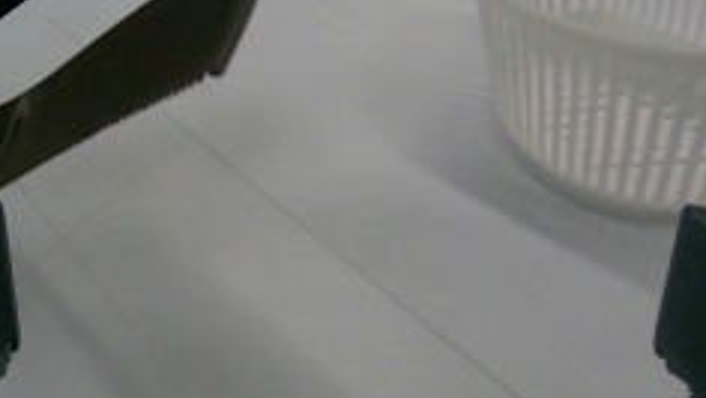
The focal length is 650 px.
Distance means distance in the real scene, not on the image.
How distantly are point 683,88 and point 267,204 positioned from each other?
0.186m

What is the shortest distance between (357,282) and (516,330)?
0.068 metres

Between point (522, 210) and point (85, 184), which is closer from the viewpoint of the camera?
point (522, 210)

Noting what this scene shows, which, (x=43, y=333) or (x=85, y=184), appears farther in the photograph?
(x=85, y=184)

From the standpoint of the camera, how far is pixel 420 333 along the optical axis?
270 mm

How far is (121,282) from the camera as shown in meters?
0.317

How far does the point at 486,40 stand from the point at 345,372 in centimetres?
14.6

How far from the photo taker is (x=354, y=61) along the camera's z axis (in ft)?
1.212

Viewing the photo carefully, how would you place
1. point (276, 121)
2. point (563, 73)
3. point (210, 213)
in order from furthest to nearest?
point (276, 121), point (210, 213), point (563, 73)

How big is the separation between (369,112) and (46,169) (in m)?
0.200

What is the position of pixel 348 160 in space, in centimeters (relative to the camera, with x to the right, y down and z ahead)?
(-0.3, -2.0, 33.0)

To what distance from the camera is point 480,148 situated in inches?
12.45

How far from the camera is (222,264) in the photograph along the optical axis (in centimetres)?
31.0

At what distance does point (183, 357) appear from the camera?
0.285 metres

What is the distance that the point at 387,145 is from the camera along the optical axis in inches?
12.98

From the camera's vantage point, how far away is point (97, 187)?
14.14 inches

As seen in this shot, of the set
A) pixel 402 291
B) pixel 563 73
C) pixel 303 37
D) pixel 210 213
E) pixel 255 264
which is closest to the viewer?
pixel 563 73

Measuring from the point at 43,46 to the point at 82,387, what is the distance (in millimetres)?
281

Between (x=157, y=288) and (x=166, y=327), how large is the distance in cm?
2.3

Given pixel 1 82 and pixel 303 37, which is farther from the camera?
pixel 1 82

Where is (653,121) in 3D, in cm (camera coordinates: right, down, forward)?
(10.0, -2.6, 23.2)

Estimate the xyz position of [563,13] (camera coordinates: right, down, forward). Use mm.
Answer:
(102, -91, 332)

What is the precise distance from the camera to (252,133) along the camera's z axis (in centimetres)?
35.7
